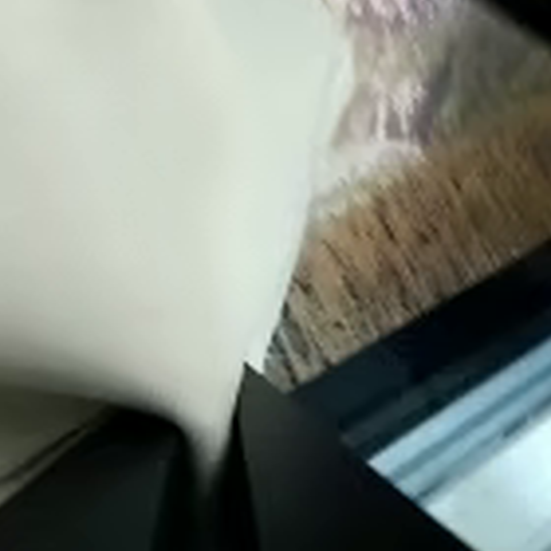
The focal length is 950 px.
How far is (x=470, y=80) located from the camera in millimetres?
665

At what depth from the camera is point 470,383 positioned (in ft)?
2.08

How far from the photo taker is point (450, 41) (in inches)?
26.09

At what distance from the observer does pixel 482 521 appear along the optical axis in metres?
0.61

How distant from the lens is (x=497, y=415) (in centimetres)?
64.0

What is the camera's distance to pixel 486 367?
25.21 inches

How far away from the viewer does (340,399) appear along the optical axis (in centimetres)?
58.2

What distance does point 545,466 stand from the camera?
64.3cm

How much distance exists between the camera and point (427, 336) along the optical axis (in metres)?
0.62
